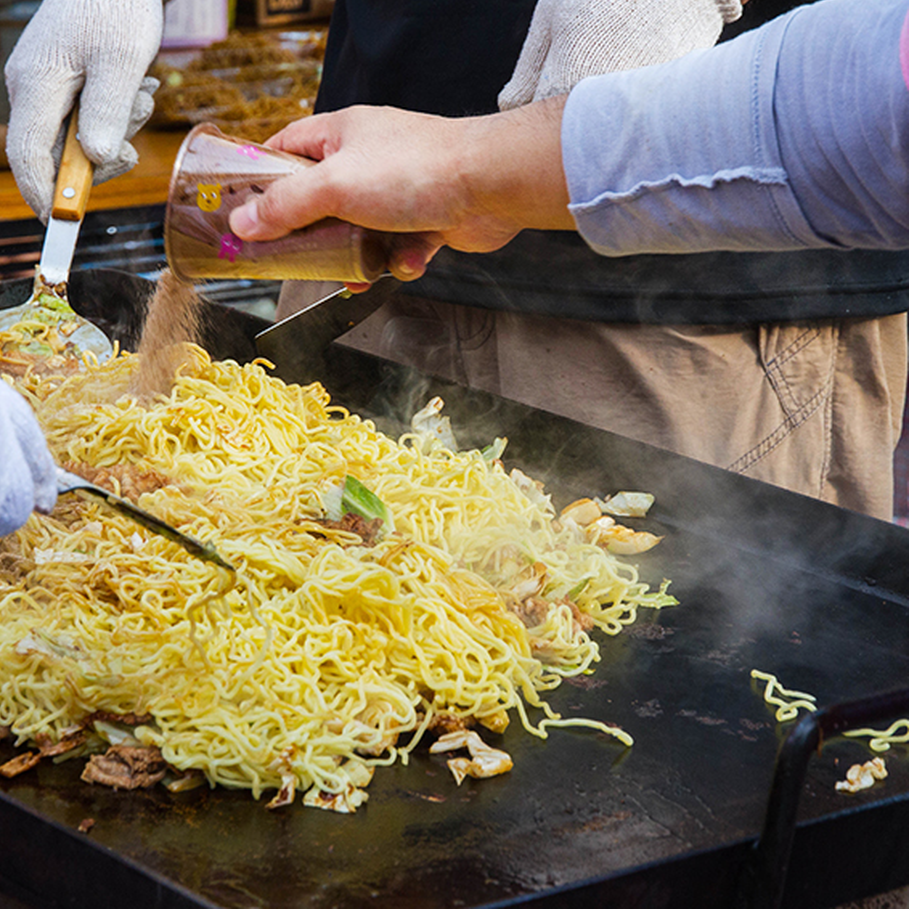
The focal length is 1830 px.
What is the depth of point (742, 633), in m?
1.186
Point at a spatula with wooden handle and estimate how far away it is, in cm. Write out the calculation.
Position in the image: (55, 267)
Edges: (39, 341), (77, 110)
Size in the image = sqrt((77 - 39)^2 + (341 - 110)^2) = 234 px
Actual size ≈ 18.9 cm
Distance = focal length * actual size / size in the image = 1830 * 18.9 / 234 = 147.8 cm
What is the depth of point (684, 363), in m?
1.396
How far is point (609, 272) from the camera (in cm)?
138.2
